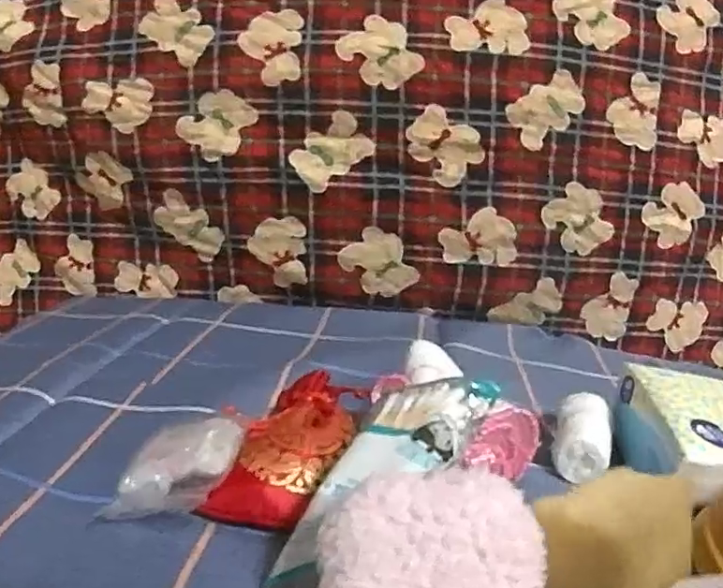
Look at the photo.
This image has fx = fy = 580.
Q: The spot at pixel (328, 109) to the spot at pixel (426, 395), how far?
[A] 23.5 inches [B] 13.5 inches [C] 7.8 inches
A: B
Q: Need depth of the spot at pixel (426, 395) from the camera.
[A] 9.7 inches [B] 25.3 inches [C] 15.7 inches [D] 6.0 inches
A: A
Q: In three-dimensional space, how far apart are the spot at pixel (144, 538) and the spot at pixel (116, 530)?
A: 0.6 inches
